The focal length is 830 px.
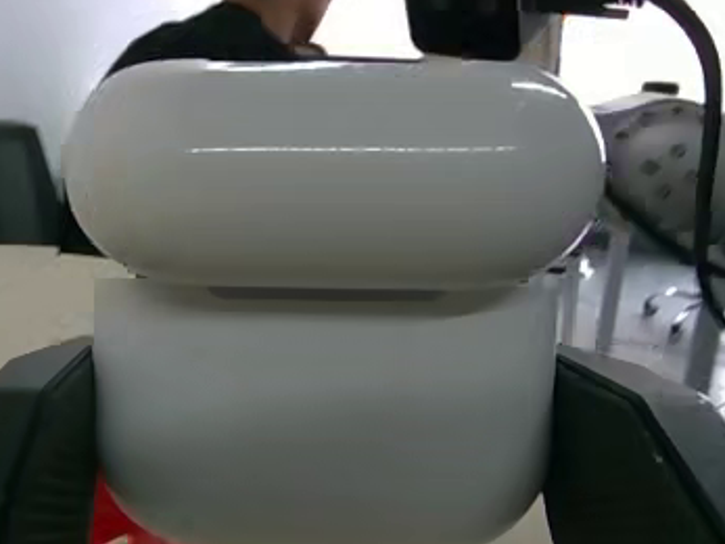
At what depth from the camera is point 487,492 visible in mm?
86

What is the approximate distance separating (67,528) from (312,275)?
0.113 ft

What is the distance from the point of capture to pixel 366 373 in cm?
8.5

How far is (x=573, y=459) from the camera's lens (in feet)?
0.290

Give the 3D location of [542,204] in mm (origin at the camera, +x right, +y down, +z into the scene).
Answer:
(17, -6, 81)

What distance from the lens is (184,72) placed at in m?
0.082

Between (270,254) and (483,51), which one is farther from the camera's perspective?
(483,51)

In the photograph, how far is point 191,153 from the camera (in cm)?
7.7

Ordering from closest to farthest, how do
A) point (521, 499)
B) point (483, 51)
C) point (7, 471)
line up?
point (7, 471), point (521, 499), point (483, 51)

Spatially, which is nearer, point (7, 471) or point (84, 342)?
point (7, 471)

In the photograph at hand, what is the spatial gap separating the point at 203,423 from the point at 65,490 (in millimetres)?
15

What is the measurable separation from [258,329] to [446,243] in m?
0.021

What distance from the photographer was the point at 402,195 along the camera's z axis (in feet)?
0.258

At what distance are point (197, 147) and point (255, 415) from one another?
0.028 metres

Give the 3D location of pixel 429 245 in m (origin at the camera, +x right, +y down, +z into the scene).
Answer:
(0.006, -0.002, 0.080)

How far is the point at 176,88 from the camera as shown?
80mm

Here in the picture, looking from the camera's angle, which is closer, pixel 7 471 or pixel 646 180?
pixel 7 471

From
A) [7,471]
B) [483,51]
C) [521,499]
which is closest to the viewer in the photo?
[7,471]

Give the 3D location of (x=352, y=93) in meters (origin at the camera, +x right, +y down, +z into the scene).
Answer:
(-0.001, -0.017, 0.081)

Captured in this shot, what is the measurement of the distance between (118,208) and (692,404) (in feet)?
0.187

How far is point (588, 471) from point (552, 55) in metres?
0.229

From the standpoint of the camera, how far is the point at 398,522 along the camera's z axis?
0.086 meters

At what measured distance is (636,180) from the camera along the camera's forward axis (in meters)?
0.332
